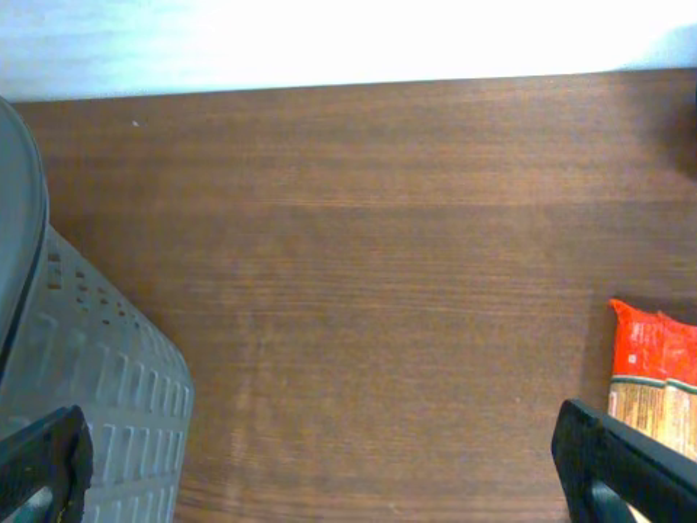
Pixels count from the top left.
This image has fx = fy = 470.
| nearer of the point at (219, 438) and the point at (411, 31) | The point at (219, 438) |
| depth to the point at (174, 469) | 35.1cm |
| nearest pick (the point at (479, 209), the point at (170, 115)) | The point at (479, 209) |
| the point at (257, 227) camera range | 45.4cm |
| camera range to the point at (659, 74) | 48.5cm |
